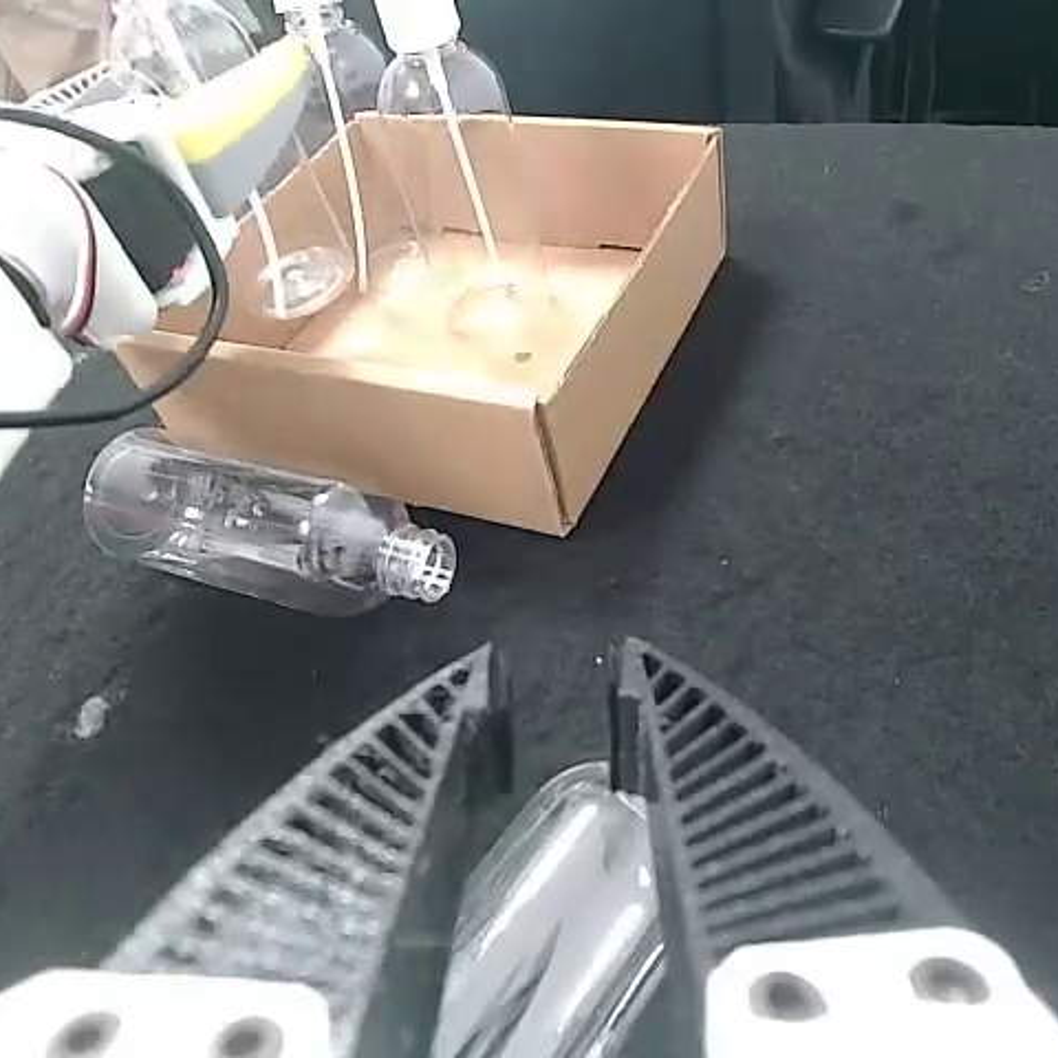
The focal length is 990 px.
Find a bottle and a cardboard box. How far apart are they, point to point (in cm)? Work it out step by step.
Bottle: at (296, 541), depth ~ 26.0 cm
Cardboard box: at (364, 397), depth ~ 26.5 cm
Gap across the image ~ 4.2 cm
Depth gap = 26.5 - 26.0 = 0.5 cm
Distance = sqrt(gap across the image**2 + depth gap**2) = sqrt(4.2**2 + 0.5**2) = 4.2 cm
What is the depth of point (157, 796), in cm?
24.2
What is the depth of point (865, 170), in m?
0.375
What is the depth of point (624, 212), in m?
0.354
